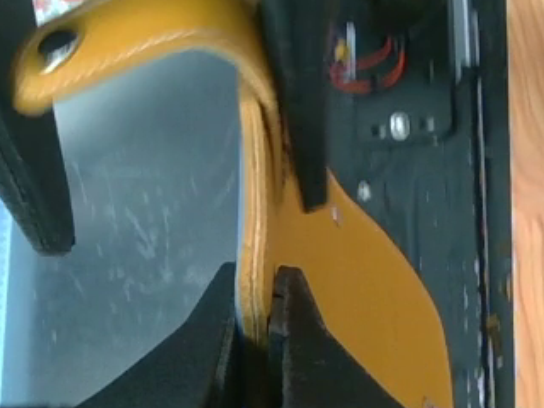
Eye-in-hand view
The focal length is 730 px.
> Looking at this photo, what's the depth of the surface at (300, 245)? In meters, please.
0.149 m
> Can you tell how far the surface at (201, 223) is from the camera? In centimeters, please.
58.3 cm
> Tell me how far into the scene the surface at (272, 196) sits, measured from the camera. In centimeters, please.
12.7 cm
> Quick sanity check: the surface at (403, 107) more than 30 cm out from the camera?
yes
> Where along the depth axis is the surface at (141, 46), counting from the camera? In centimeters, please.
11.6 cm
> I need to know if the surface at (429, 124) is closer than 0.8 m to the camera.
yes
